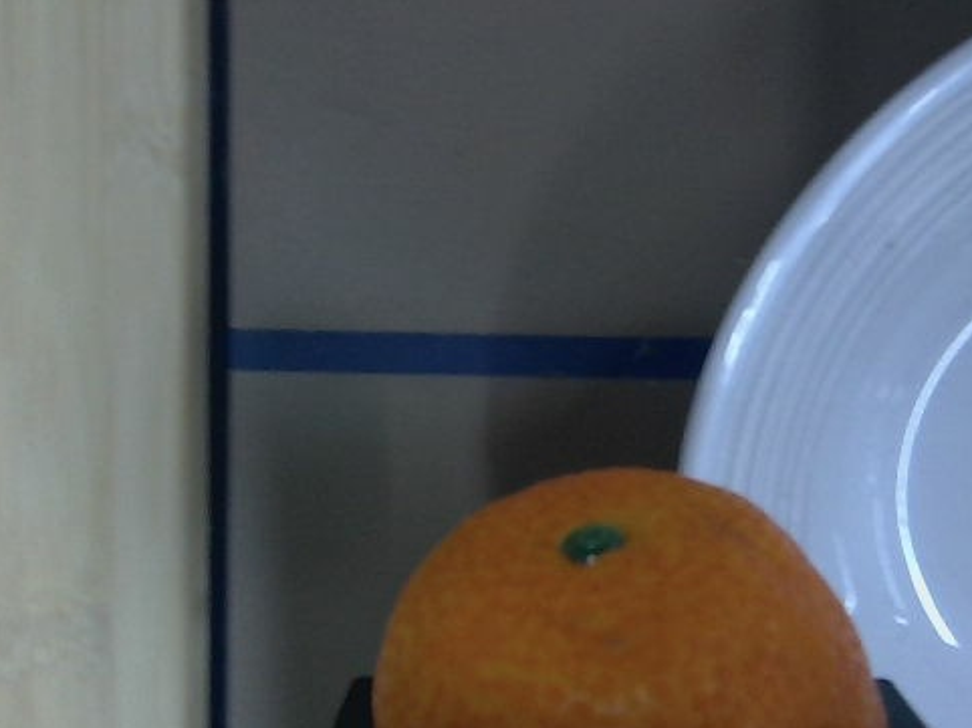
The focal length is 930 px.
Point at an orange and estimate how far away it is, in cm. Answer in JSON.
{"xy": [622, 678], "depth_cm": 11.1}
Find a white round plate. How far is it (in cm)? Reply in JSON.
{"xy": [944, 380], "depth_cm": 20.6}
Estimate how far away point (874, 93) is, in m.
0.200
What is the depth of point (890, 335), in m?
0.198
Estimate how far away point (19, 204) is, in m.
0.198
